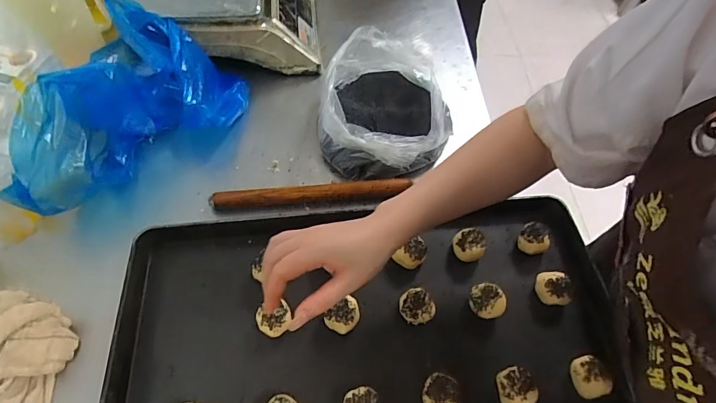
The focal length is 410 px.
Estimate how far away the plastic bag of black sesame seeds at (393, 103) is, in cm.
67.0
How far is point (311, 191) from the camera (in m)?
0.593
